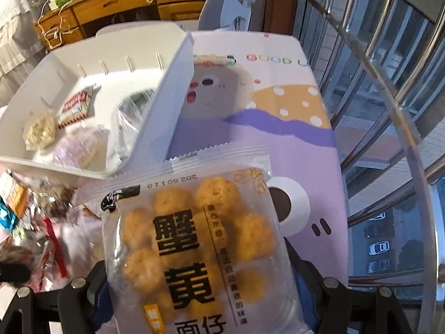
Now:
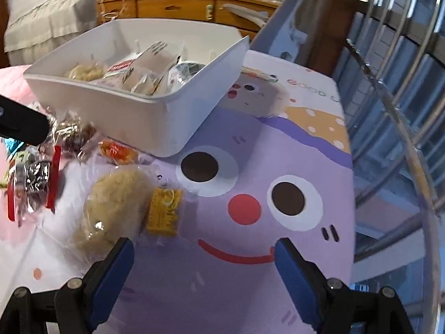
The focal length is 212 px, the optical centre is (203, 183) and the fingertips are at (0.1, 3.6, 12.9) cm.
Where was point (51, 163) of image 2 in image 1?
[49, 238]
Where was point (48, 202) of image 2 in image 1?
[61, 272]
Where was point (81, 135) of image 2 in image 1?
[62, 200]
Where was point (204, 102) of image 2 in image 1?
[162, 135]
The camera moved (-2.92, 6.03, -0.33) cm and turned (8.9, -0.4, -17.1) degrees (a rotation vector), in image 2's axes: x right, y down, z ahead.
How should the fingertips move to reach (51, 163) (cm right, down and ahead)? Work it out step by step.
Same point in image 1: (49, 238)
Lens distortion: too large to triangulate
Depth by eye ≈ 19.9 cm
Right of the camera ≈ -17.8 cm
Down from the camera ≈ -2.3 cm
Offset = (right, down, depth) - fingertips = (-17.8, -2.3, 19.9) - (0.1, 3.6, 12.9) = (-17.9, -5.9, 7.0) cm
Between the fingers? no
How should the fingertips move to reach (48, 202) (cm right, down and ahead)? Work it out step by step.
Same point in image 1: (61, 272)
Lens distortion: too large to triangulate
Depth by eye ≈ 18.6 cm
Right of the camera ≈ -17.1 cm
Down from the camera ≈ 2.1 cm
Offset = (right, down, depth) - fingertips = (-17.1, 2.1, 18.6) - (0.1, 3.6, 12.9) = (-17.2, -1.5, 5.7) cm
Between the fingers? no
